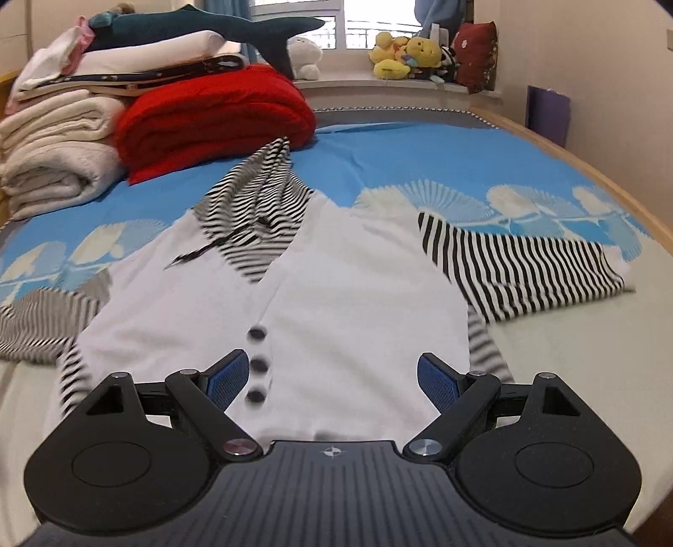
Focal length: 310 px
whats closer to the camera the surface at (152, 184) or the surface at (551, 104)
the surface at (152, 184)
Find the distance between the surface at (243, 146) and the surface at (551, 104).
50.2in
Please estimate how far the surface at (258, 379) lies from the surface at (127, 315).
8.5in
Along the viewing direction, how far away is the surface at (127, 315)?
14.2in
Is the separation between the surface at (243, 146) and the camera under 65in? (yes/no)
yes
